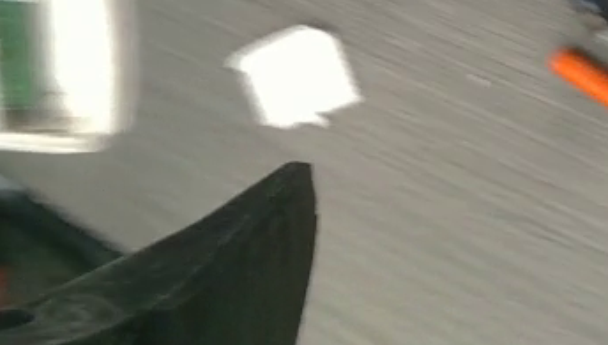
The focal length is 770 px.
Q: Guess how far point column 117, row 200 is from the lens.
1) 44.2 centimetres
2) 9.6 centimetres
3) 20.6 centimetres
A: 1
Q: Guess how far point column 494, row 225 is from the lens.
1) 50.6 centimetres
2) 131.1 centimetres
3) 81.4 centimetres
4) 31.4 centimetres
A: 4
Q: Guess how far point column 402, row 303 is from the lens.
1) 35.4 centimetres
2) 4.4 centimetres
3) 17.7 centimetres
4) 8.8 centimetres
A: 1
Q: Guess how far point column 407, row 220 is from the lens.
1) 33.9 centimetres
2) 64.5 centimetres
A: 1
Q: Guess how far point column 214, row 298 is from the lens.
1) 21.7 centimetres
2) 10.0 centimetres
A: 2
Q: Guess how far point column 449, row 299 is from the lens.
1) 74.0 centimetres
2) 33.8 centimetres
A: 2
